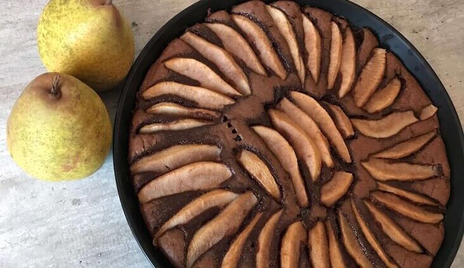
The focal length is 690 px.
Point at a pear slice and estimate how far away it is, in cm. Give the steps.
Position in the image: (186, 180)
Edge pixels: (138, 193), (228, 169)
Size in pixels = sqrt((228 - 138)^2 + (193 - 169)^2) = 93 px
Physical size: about 7.1 cm
Distance from the camera = focal length * physical size / size in pixels = 690 * 7.1 / 93 = 52.7 cm
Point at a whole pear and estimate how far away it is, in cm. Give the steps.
Position in the image: (58, 128)
Edge pixels: (44, 73), (71, 179)
Size in pixels = sqrt((71 - 44)^2 + (179 - 73)^2) = 109 px
Physical size: about 7.9 cm
Distance from the camera = focal length * physical size / size in pixels = 690 * 7.9 / 109 = 50.0 cm
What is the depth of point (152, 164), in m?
0.531
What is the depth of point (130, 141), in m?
0.545
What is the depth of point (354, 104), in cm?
57.1
